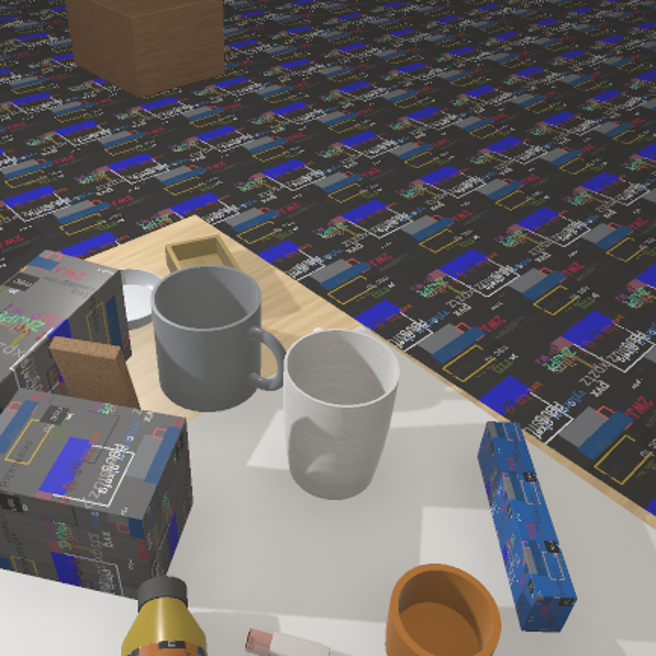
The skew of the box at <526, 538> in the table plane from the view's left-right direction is 88°.
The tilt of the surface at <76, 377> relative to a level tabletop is 77°.
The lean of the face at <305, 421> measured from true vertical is 1°.
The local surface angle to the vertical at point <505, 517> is 1°.
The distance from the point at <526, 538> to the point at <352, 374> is 6.4 inches.
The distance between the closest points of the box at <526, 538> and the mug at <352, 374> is 3.0 inches.
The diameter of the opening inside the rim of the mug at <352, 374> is 3.0 inches.
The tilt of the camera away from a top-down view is 51°.
